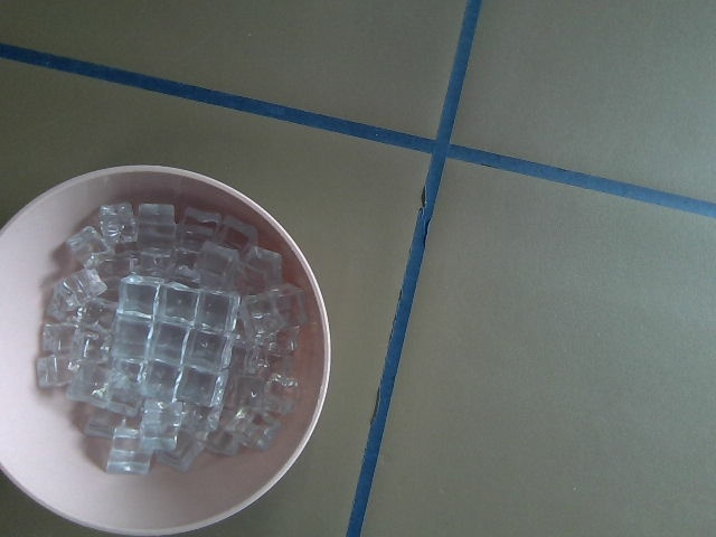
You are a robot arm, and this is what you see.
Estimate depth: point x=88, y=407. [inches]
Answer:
~13.1 in.
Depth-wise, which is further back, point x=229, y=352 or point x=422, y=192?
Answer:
Point x=422, y=192.
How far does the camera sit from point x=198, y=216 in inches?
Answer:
~13.1 in.
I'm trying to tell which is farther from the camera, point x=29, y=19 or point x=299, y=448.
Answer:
Point x=29, y=19.
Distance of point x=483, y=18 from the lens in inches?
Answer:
~14.7 in.
